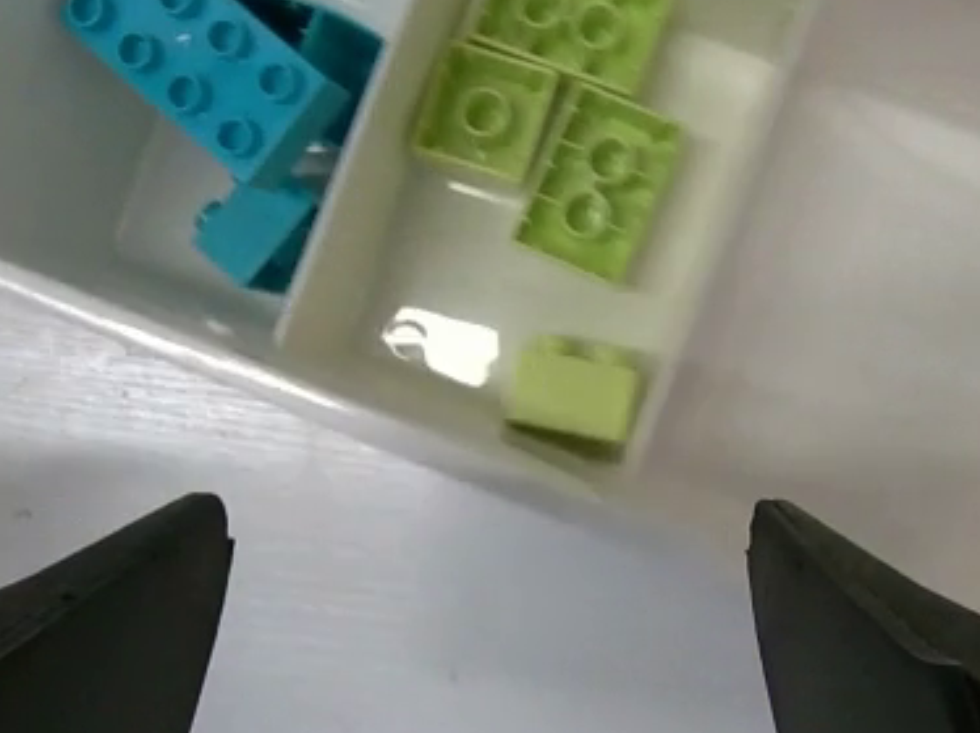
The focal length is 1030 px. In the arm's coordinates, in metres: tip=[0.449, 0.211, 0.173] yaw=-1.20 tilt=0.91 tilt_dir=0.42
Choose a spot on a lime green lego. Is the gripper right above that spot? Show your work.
Lime green lego: at (609, 168)
Where the gripper would land: (519, 496)
Error right in the picture ≈ 0.019 m
Error up in the picture ≈ 0.084 m
Picture right, in the arm's axes = (cos(yaw), sin(yaw)) = (cos(-1.20), sin(-1.20)) = (0.362, -0.932)
Picture up, in the arm's axes = (-sin(yaw), cos(yaw)) = (0.932, 0.362)
Move = error right × picture right + error up × picture up = 0.019 × (0.362, -0.932) + 0.084 × (0.932, 0.362) = (0.085, 0.013) m
Goal = tip + move = (0.449, 0.211) + (0.085, 0.013) = (0.534, 0.224) m
Length of the move = √(0.085² + 0.013²) = 0.086 m
Lined up (within 0.02 m)? 0.086 ≥ 0.02, so no
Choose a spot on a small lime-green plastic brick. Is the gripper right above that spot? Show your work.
Small lime-green plastic brick: at (562, 6)
Where the gripper would land: (519, 496)
Error right in the picture ≈ 0.007 m
Error up in the picture ≈ 0.127 m
Picture right, in the arm's axes = (cos(yaw), sin(yaw)) = (cos(-1.20), sin(-1.20)) = (0.362, -0.932)
Picture up, in the arm's axes = (-sin(yaw), cos(yaw)) = (0.932, 0.362)
Move = error right × picture right + error up × picture up = 0.007 × (0.362, -0.932) + 0.127 × (0.932, 0.362) = (0.121, 0.039) m
Goal = tip + move = (0.449, 0.211) + (0.121, 0.039) = (0.570, 0.250) m
Length of the move = √(0.121² + 0.039²) = 0.127 m
Lined up (within 0.02 m)? 0.127 ≥ 0.02, so no
